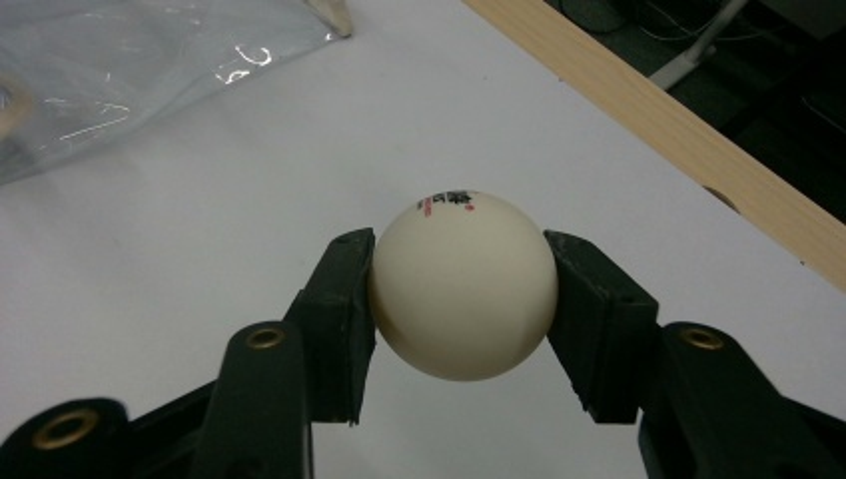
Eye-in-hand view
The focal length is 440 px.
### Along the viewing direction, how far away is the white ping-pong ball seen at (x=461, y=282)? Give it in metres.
0.077 m.

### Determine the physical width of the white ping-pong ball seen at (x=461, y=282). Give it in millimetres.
36 mm

